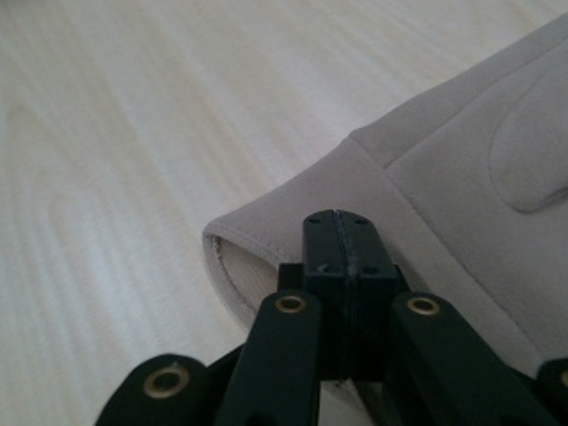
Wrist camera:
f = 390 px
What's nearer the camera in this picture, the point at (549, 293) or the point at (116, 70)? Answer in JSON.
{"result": "point at (549, 293)"}

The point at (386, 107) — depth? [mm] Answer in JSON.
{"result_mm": 135}

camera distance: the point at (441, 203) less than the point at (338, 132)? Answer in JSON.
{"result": true}

